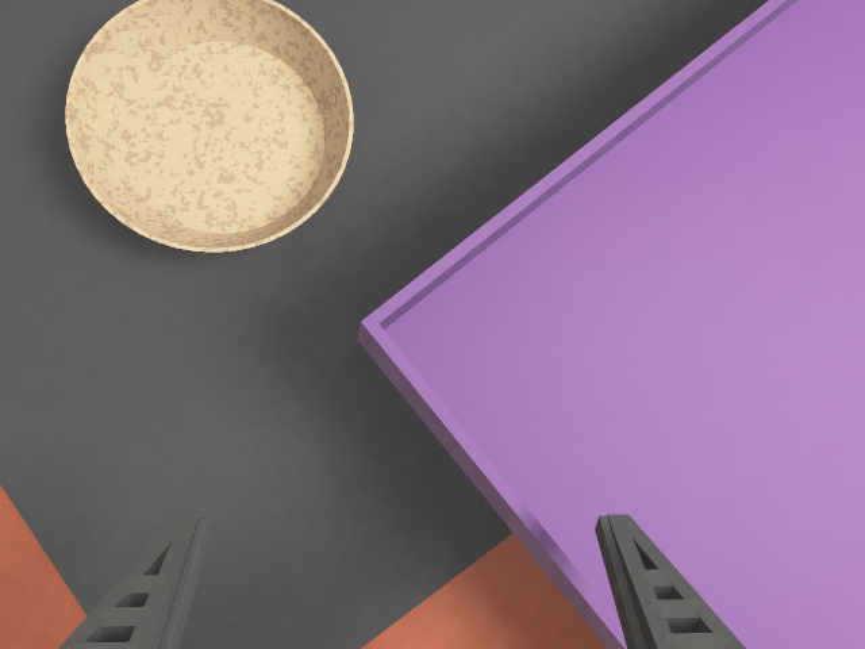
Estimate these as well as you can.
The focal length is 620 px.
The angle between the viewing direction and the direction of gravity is 10°.
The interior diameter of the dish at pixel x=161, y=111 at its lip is 6.7 cm.
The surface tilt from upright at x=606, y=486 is 90°.
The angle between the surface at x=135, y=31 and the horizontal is 62°.
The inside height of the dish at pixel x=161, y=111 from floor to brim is 1.2 cm.
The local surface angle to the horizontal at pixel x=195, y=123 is 0°.
